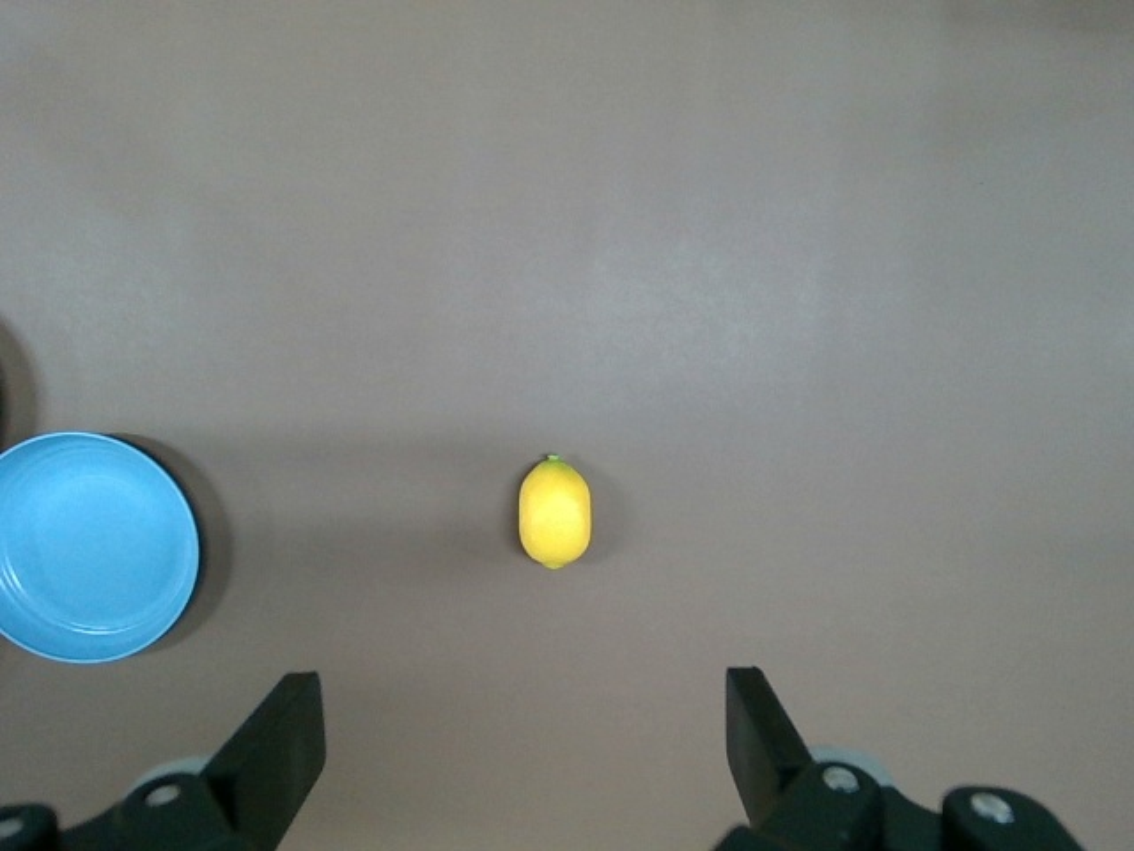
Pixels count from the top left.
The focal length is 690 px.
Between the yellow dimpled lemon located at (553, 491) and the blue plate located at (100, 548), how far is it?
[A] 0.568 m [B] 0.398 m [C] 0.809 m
[B]

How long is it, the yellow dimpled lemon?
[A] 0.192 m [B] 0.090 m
[B]

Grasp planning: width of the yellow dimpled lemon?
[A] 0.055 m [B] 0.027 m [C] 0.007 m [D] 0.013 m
[A]

